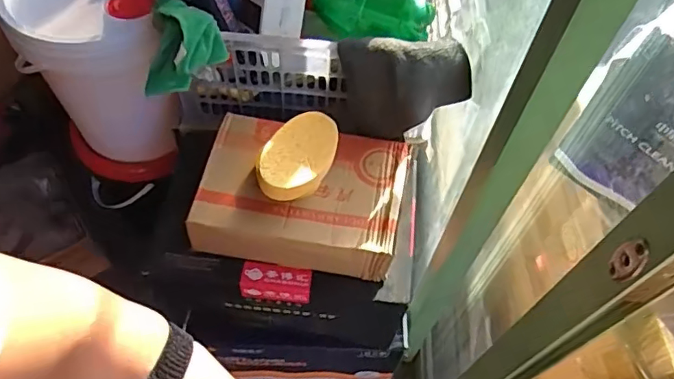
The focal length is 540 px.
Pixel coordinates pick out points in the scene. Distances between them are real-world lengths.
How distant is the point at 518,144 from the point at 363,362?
64.7cm

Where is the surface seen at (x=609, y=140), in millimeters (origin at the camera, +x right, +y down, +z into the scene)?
(360, -64, 711)

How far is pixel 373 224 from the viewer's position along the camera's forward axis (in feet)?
2.461

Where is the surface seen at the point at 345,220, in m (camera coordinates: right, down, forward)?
(0.013, 0.044, 0.759)

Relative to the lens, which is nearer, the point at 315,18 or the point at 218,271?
the point at 218,271

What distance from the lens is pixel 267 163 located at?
74.5 centimetres

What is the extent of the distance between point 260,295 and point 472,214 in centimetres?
34.5

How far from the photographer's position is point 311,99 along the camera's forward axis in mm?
876

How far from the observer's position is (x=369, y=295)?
0.801 m

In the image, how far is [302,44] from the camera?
30.56 inches

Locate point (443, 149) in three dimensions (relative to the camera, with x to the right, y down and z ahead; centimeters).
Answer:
(19.3, -7.3, 97.2)

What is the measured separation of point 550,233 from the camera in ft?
3.377

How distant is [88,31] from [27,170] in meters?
0.525

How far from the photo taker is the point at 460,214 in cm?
71.4

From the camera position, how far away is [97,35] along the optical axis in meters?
0.862

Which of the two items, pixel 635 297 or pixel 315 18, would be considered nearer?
pixel 635 297

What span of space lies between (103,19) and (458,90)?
581mm

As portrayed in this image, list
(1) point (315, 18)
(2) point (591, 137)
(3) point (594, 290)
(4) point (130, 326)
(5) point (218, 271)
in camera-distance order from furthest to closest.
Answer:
(1) point (315, 18) > (5) point (218, 271) > (2) point (591, 137) > (3) point (594, 290) > (4) point (130, 326)

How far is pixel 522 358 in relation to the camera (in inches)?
22.21

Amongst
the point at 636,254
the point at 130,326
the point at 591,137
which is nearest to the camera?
the point at 130,326

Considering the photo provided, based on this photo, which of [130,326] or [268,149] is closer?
[130,326]

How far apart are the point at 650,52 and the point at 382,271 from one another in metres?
0.434

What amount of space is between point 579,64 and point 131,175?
92.4cm
